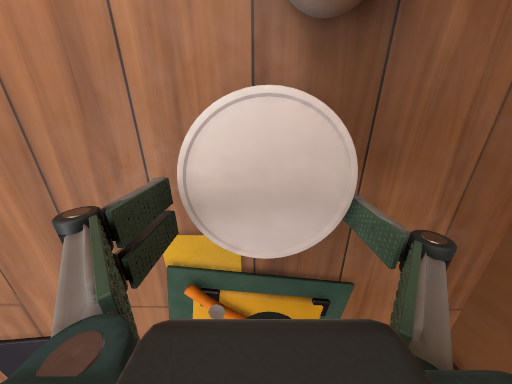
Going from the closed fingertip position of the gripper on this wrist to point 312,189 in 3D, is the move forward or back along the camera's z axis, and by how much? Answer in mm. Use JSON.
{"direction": "back", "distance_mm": 29}

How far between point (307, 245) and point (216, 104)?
138 mm

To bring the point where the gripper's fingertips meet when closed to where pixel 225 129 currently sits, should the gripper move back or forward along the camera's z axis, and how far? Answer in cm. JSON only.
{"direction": "back", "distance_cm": 4.4}

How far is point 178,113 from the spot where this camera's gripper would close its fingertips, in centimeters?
14.4

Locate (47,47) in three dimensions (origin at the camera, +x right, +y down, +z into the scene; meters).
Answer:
(-0.218, -0.151, 0.188)

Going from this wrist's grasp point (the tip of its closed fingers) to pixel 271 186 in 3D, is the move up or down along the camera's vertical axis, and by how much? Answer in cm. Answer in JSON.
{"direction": "up", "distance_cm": 1.9}

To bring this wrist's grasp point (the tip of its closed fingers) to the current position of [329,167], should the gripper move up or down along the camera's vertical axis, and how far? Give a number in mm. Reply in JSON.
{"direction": "up", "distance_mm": 33}

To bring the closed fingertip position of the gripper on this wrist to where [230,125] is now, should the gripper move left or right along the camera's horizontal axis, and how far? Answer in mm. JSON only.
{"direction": "left", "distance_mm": 21}

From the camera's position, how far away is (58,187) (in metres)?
0.244

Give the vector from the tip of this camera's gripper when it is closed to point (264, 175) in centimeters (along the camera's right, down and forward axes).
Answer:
(0.4, -2.7, -3.2)

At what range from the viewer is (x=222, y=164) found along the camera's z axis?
0.140 metres

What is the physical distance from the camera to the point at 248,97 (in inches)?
4.84

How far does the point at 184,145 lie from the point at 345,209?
13.8 cm

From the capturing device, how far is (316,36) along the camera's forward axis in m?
0.182

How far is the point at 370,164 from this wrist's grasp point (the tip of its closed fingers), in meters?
0.159

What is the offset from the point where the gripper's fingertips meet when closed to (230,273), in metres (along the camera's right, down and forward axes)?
(-0.042, 0.112, 0.103)

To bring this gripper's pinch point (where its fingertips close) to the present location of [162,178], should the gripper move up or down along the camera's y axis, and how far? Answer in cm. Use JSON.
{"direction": "up", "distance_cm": 2.6}

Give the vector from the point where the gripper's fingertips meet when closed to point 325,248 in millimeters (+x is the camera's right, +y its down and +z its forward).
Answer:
(103, 72, 98)

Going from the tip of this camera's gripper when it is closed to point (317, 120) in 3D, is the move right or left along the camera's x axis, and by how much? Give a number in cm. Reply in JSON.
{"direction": "right", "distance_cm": 4.1}

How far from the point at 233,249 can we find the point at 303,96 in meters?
0.137
